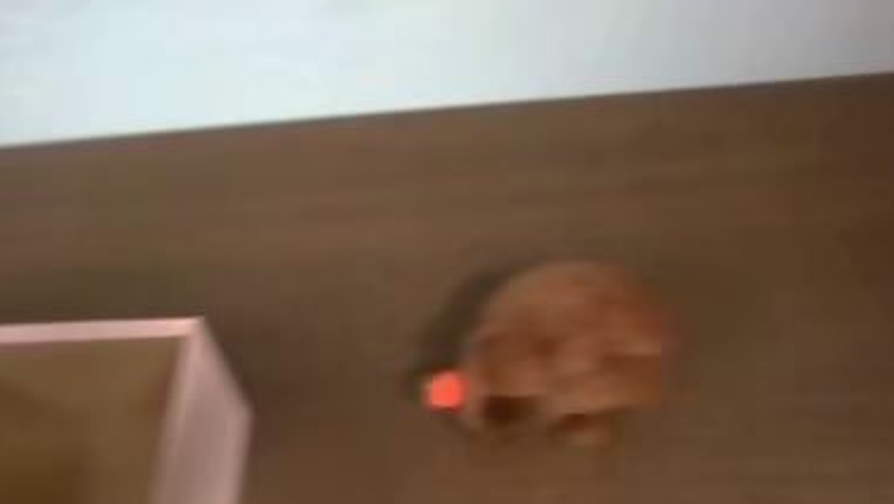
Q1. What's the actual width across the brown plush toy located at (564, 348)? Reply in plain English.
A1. Somewhere near 103mm.

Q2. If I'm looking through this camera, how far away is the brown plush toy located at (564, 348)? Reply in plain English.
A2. Close to 397mm.

